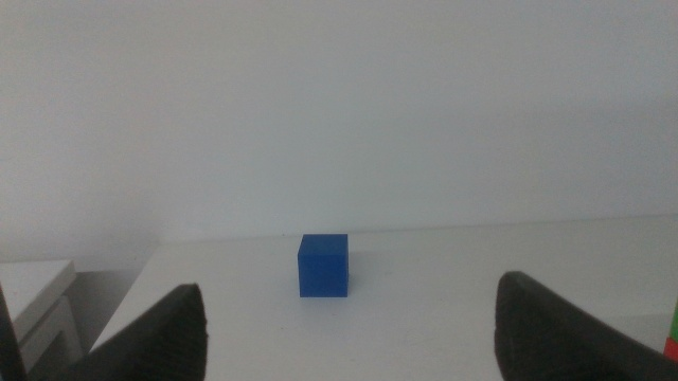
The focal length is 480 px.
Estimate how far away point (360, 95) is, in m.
0.610
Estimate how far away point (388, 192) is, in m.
0.655
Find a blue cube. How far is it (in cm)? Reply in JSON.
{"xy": [323, 265], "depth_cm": 50.1}
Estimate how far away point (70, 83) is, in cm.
59.2
